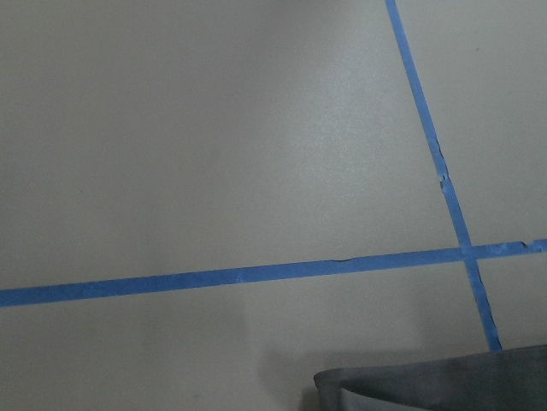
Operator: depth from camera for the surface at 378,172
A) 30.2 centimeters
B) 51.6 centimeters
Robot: A
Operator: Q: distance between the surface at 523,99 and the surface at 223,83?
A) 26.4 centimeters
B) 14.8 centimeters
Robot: A
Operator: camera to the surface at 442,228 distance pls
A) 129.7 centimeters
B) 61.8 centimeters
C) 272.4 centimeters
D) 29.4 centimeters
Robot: D
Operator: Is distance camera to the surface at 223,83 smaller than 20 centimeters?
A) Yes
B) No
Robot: B
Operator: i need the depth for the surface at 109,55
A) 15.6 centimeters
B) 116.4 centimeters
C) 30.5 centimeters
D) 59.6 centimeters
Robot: C
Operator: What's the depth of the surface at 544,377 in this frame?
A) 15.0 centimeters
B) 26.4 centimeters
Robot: B
